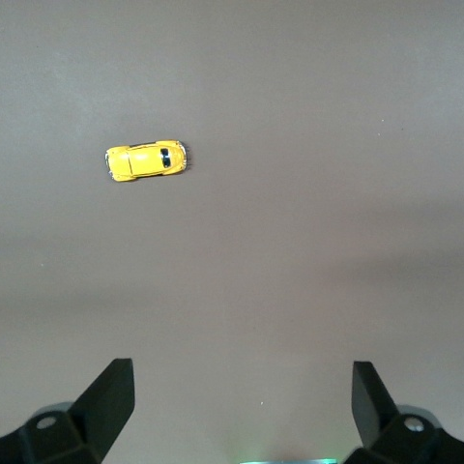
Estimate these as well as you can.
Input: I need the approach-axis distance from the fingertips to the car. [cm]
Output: 35
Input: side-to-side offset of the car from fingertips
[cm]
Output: 13 to the left
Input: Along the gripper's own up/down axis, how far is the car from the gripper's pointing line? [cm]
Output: 12 up
